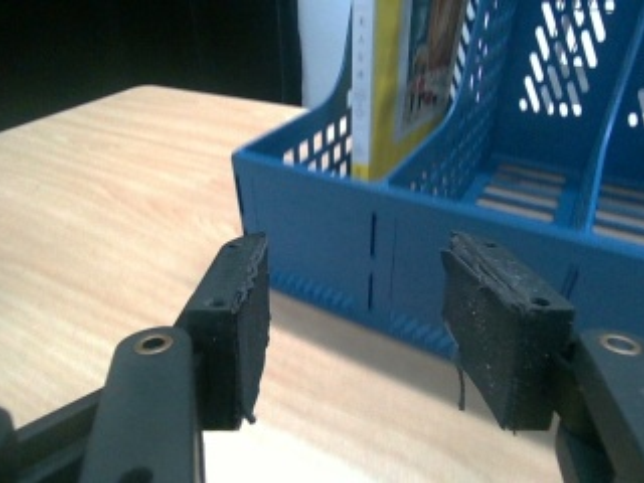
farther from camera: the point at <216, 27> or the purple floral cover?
I can't tell, because I don't see any purple floral cover.

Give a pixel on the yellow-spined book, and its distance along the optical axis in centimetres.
<395, 77>, 31.1 cm

